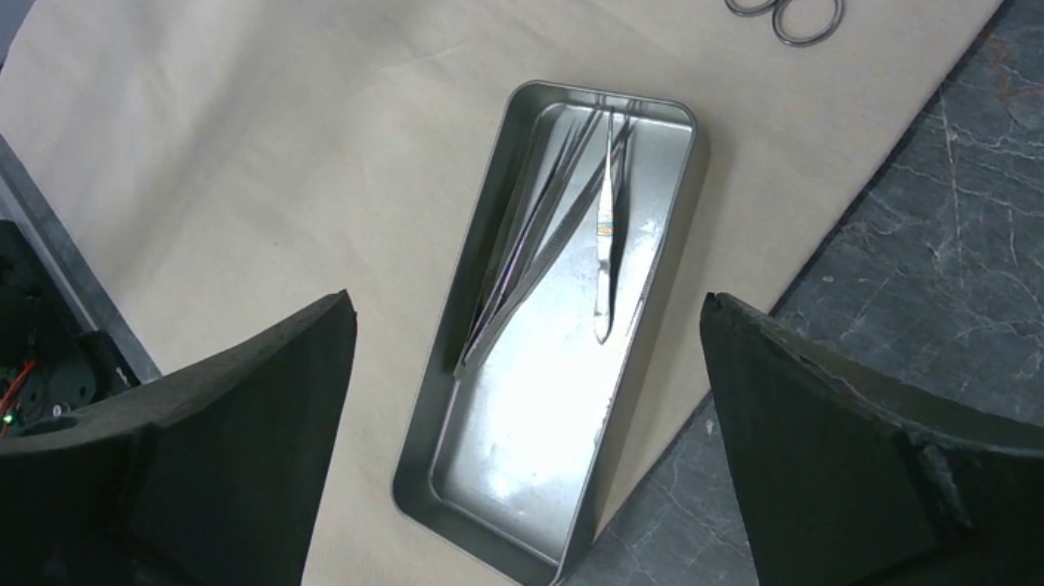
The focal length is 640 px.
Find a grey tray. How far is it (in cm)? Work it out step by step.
Location: (516, 431)
Edges: (448, 298), (647, 358)
Size in the image = √((647 − 448)² + (358 − 298)²) = 208 px
Actual size ≈ 9.5 cm
Distance = focal length × actual size / size in the image = 640 × 9.5 / 208 = 29.2 cm
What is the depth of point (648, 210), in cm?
27.8
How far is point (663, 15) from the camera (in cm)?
28.9
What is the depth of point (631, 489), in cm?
26.4
